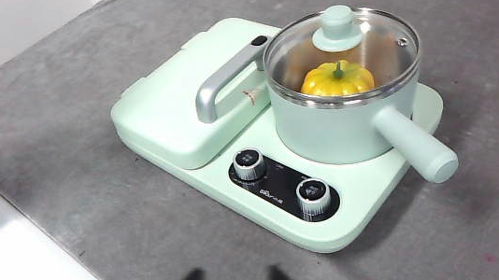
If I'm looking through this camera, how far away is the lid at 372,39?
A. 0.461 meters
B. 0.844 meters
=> A. 0.461 meters
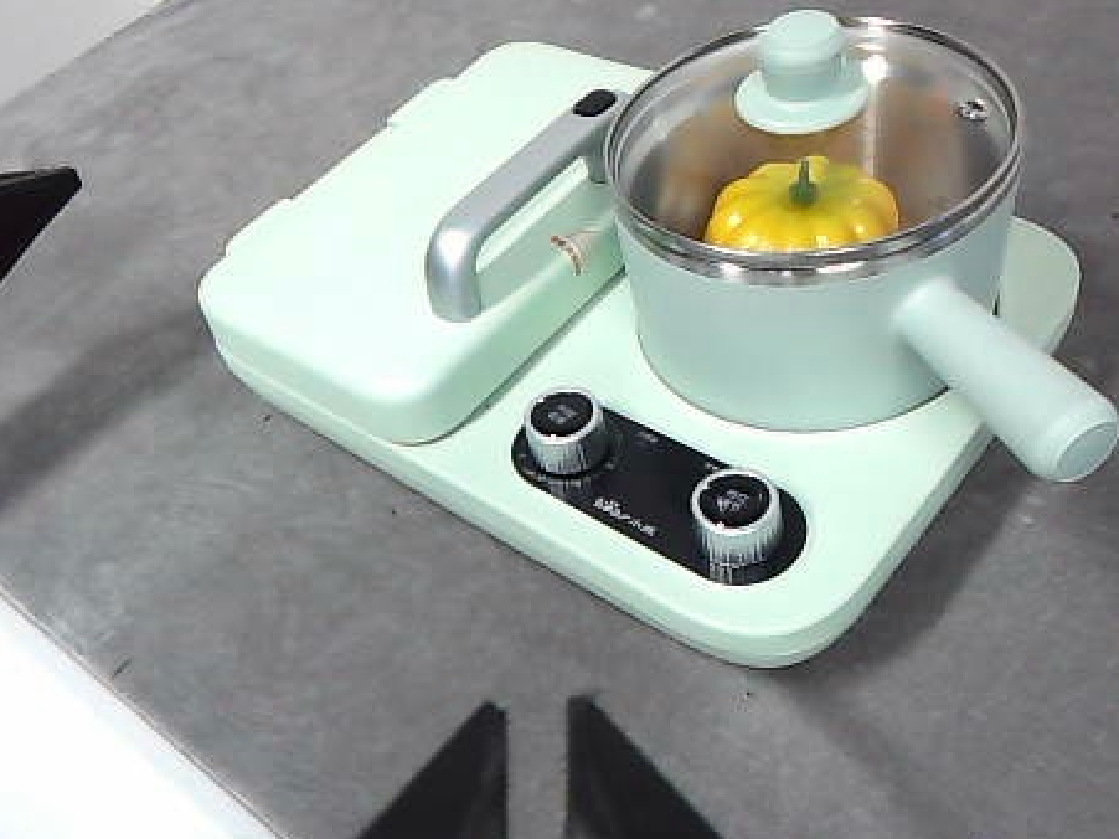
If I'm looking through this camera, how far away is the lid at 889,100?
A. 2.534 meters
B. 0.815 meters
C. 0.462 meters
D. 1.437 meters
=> C. 0.462 meters
